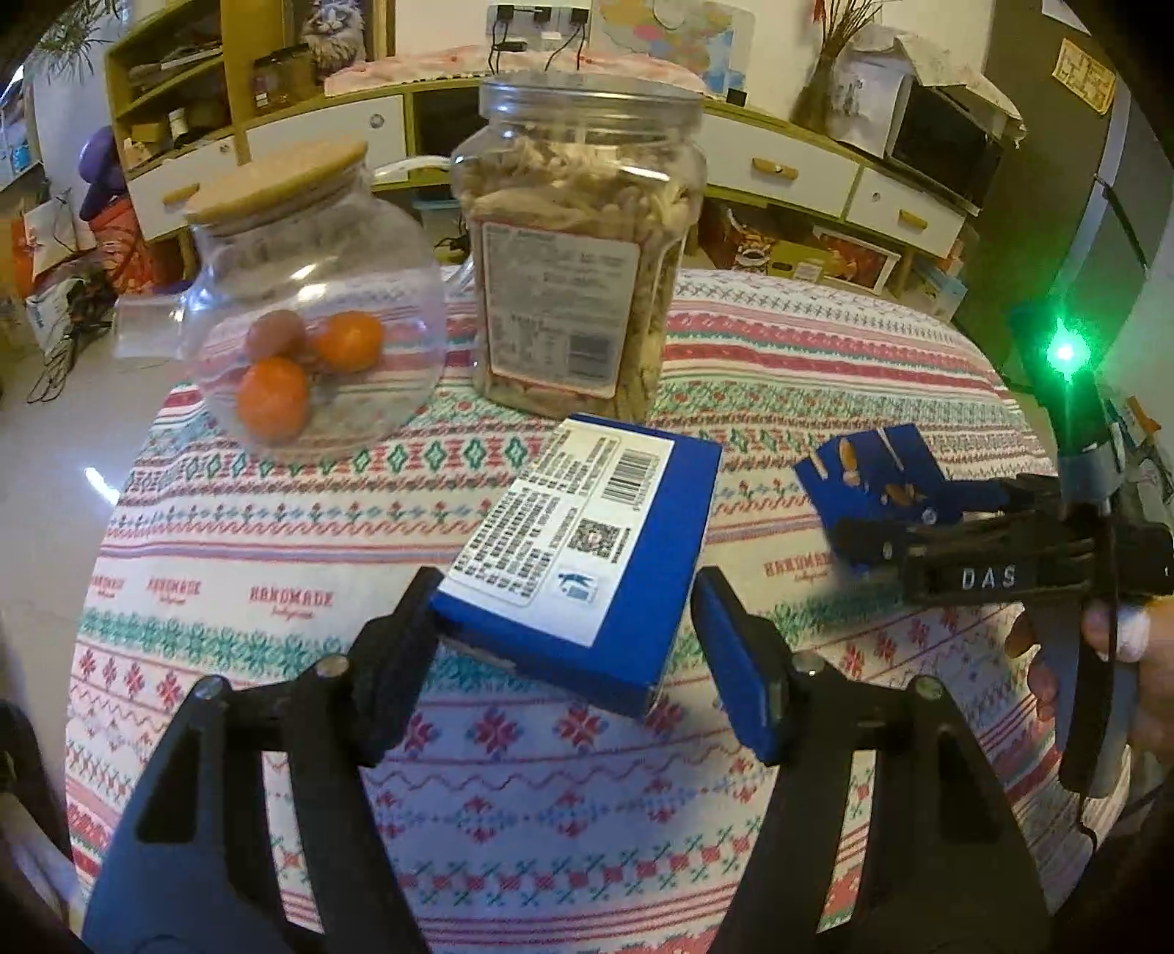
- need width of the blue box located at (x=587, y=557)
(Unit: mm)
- 55 millimetres
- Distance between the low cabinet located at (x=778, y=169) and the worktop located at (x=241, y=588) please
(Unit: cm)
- 110 centimetres
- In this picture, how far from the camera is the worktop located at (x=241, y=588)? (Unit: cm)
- 15 centimetres
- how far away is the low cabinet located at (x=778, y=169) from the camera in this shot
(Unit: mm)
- 759 millimetres
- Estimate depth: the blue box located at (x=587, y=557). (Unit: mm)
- 108 millimetres
